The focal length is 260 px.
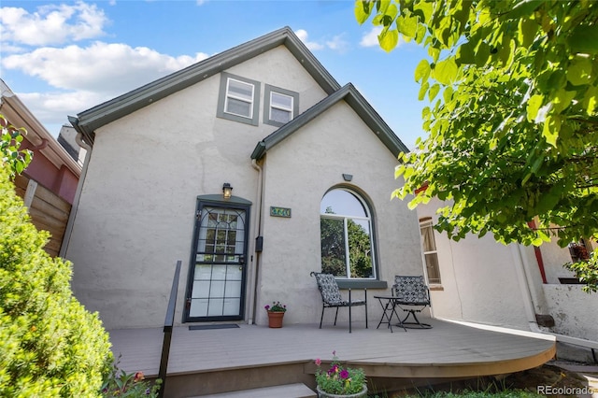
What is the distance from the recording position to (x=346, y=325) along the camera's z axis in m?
5.01

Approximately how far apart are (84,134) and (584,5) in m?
6.58

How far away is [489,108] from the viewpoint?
7.11 ft

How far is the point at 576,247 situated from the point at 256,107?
879 centimetres

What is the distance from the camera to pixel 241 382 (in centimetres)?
258

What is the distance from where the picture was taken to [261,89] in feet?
22.5

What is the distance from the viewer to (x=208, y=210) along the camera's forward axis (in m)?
5.51

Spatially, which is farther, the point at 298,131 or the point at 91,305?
the point at 298,131

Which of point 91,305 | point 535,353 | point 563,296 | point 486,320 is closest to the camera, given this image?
point 535,353

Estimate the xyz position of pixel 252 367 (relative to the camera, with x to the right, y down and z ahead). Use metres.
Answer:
(-0.47, 1.72, 2.63)

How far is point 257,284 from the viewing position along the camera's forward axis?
506 centimetres

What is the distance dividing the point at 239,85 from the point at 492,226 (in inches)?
247

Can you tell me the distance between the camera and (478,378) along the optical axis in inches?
130

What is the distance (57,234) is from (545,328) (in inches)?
362

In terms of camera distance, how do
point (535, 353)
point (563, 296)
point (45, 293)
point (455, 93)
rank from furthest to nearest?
1. point (563, 296)
2. point (535, 353)
3. point (455, 93)
4. point (45, 293)

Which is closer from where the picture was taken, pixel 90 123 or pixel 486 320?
pixel 90 123

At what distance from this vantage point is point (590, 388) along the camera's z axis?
141 inches

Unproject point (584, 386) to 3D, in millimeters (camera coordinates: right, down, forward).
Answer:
(4004, 2628, 3621)

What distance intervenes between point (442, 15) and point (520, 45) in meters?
0.40

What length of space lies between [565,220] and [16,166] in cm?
516

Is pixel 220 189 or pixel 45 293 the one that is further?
pixel 220 189

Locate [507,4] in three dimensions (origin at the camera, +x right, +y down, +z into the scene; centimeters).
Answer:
(86, -80, 106)

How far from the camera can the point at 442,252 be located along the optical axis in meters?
7.57
